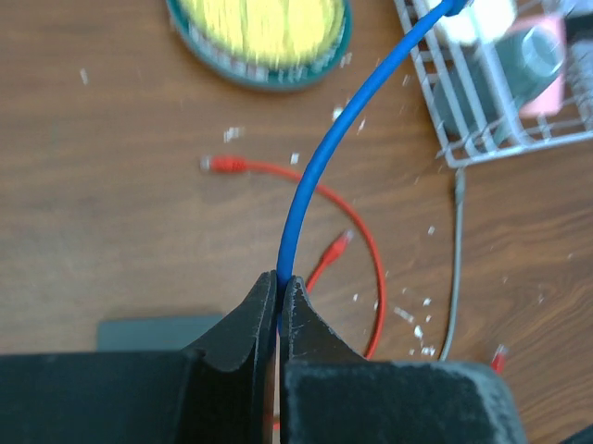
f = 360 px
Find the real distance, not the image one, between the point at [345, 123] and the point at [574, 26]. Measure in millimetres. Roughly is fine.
About 456 millimeters
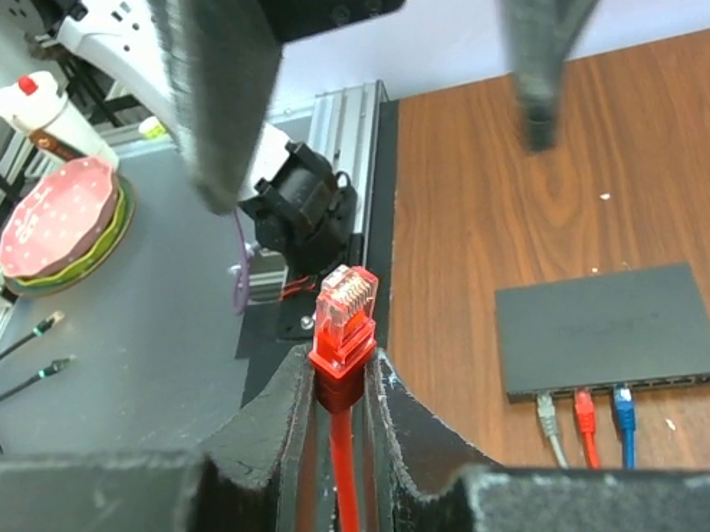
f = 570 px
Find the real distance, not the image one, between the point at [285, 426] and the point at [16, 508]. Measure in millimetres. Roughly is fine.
About 59 millimeters
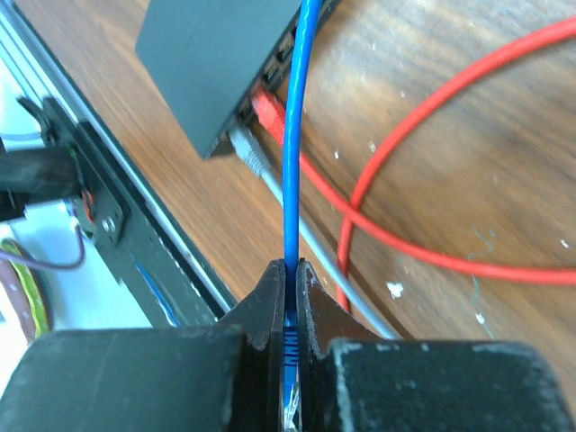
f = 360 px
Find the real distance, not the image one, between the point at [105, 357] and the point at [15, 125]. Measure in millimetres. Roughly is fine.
About 674 millimeters
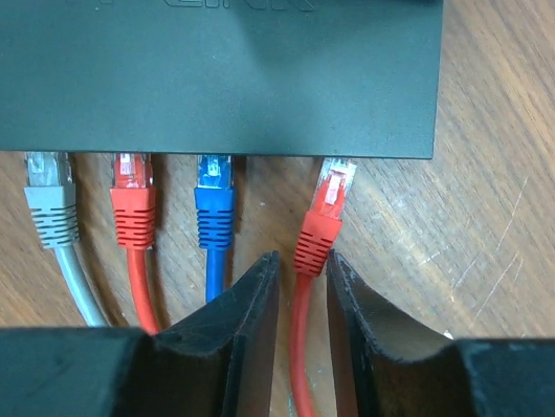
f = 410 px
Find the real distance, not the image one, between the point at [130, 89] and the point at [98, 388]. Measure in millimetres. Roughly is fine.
About 112 millimeters
